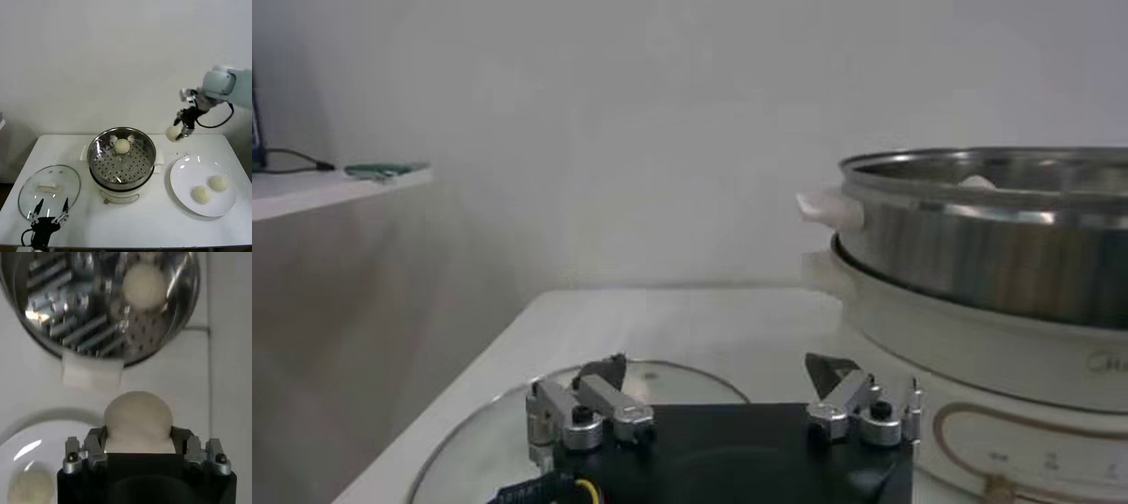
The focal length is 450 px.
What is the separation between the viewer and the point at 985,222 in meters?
0.253

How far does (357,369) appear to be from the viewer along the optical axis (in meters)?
0.818

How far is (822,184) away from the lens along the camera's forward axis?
0.662 meters

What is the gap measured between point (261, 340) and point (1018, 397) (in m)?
1.126

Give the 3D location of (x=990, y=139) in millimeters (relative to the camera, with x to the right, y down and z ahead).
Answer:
(417, -163, 627)

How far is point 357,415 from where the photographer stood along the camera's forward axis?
853 millimetres

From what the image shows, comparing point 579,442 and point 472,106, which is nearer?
point 579,442

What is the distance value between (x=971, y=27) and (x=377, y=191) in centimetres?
75.4

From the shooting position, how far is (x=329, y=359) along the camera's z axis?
81.5cm

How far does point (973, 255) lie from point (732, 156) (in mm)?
436

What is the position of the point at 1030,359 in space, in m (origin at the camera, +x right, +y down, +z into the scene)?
(0.197, 0.060, 0.261)

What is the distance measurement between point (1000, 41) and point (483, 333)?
897 mm

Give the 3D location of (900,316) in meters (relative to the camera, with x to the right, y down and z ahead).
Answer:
(0.144, 0.041, 0.313)

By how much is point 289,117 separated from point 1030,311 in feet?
3.119

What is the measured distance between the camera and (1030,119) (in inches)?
24.22

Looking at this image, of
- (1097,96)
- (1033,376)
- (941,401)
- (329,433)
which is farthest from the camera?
(329,433)

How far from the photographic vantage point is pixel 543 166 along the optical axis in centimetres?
68.3

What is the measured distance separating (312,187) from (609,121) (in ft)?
1.169

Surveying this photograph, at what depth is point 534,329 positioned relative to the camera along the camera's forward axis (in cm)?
60.6

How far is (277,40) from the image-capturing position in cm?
65.1

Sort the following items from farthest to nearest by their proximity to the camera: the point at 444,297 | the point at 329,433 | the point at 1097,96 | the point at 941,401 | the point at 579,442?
the point at 329,433 → the point at 444,297 → the point at 1097,96 → the point at 941,401 → the point at 579,442

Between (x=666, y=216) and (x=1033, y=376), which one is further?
(x=666, y=216)

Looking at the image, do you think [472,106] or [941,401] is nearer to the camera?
[941,401]
